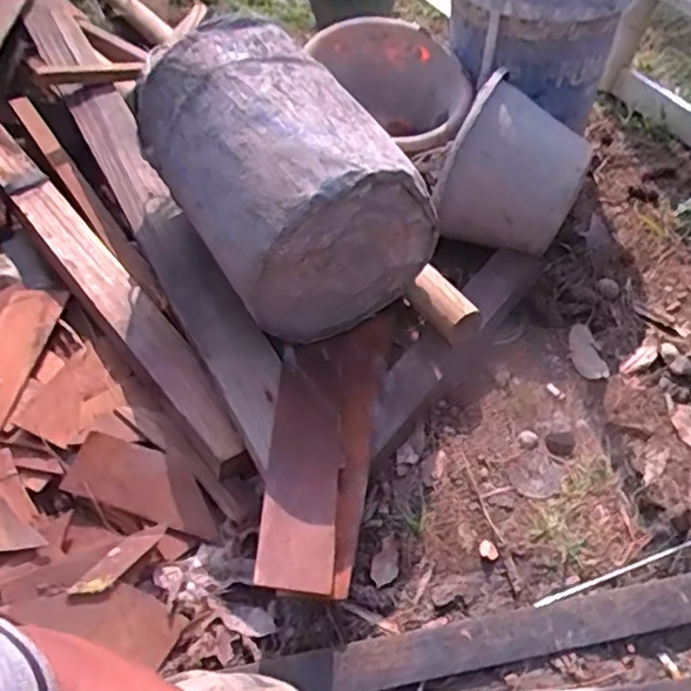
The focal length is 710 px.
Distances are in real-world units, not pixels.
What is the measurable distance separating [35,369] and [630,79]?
4.047 feet

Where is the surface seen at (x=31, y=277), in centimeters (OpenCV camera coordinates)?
(-46.8, -10.1, 110.3)

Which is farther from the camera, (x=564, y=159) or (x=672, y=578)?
(x=564, y=159)

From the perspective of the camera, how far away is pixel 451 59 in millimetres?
1188

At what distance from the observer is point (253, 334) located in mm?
923

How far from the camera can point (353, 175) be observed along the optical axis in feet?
2.551

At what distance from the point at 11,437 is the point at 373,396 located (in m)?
0.439

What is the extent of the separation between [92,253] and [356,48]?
566 mm

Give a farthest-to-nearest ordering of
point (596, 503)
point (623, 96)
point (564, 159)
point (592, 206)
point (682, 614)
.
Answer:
1. point (623, 96)
2. point (592, 206)
3. point (564, 159)
4. point (596, 503)
5. point (682, 614)

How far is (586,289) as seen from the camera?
1090mm

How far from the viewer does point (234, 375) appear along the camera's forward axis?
0.882 m

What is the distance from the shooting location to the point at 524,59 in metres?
1.087

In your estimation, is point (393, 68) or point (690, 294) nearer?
point (690, 294)

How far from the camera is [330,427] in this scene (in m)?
0.845

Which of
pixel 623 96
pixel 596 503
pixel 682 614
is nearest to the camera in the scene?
pixel 682 614

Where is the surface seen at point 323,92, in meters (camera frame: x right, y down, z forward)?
(-0.026, -0.318, 0.894)

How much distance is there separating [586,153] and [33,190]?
0.843m

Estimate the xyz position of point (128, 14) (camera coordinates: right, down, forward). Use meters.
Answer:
(-0.490, -0.753, 1.654)

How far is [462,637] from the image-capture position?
2.413 feet

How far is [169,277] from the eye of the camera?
1.049 meters

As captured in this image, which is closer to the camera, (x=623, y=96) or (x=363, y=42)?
(x=363, y=42)

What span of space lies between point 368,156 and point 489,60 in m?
0.425

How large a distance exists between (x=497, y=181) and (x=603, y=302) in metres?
0.256
